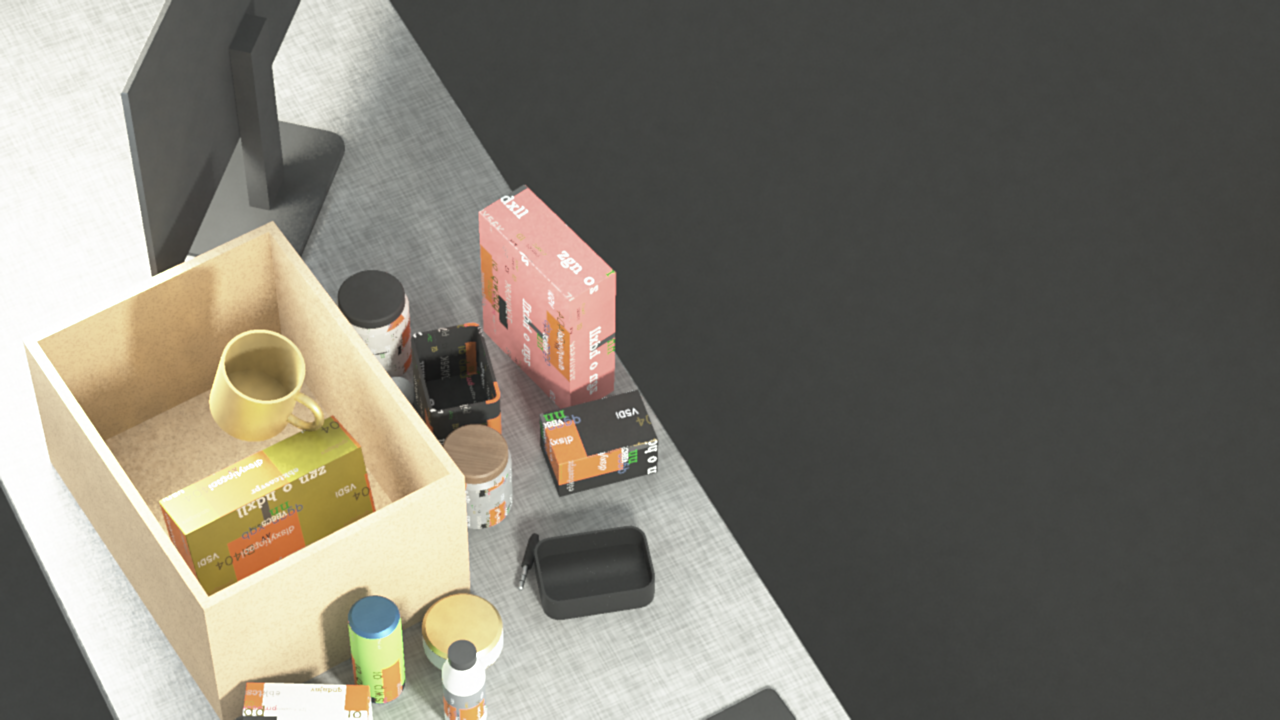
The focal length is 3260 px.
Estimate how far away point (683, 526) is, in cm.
355.7
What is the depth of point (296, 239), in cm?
378.1
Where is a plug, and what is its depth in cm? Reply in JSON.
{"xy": [528, 559], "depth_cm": 351.4}
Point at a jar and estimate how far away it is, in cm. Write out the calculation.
Position in the image: (482, 473)
Endpoints: (468, 425), (498, 522)
Apparent span = √((498 − 468)² + (522 − 425)²) = 102 px
Real span ≈ 11.3 cm
Depth = focal length × real span ÷ apparent span = 3260 × 11.3 ÷ 102 = 361.2 cm
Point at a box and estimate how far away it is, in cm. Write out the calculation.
Position in the image: (598, 443)
Endpoints: (544, 456), (653, 429)
Apparent span = √((653 − 544)² + (456 − 429)²) = 112 px
Real span ≈ 12.3 cm
Depth = focal length × real span ÷ apparent span = 3260 × 12.3 ÷ 112 = 358.0 cm
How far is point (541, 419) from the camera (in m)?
3.566
